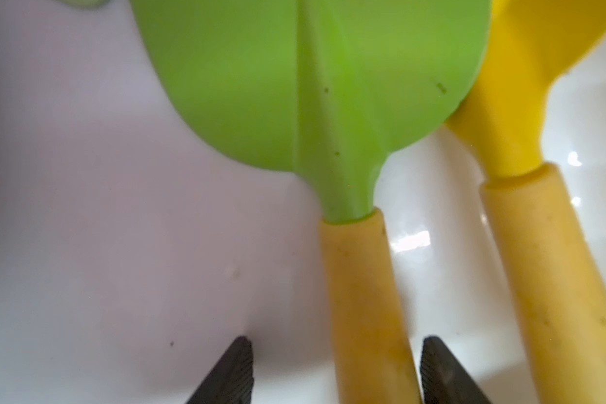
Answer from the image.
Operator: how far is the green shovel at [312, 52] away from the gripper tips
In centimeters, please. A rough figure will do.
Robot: ~8 cm.
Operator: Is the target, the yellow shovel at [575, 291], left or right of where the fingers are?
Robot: Right.
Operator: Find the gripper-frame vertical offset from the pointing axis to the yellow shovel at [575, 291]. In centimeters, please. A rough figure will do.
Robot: 4 cm up.
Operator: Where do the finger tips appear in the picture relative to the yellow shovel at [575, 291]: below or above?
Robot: Below.
